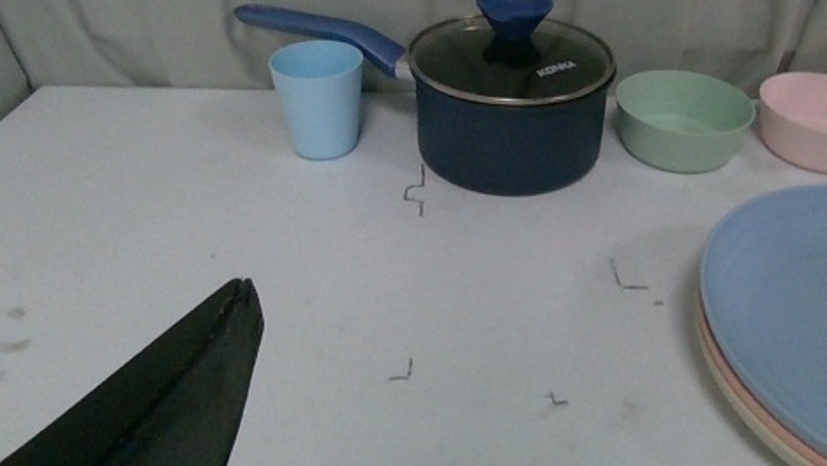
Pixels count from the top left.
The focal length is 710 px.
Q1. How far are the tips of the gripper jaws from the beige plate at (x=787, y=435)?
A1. 30.6 centimeters

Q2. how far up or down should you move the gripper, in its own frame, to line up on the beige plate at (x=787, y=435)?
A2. down: 22.6 centimeters

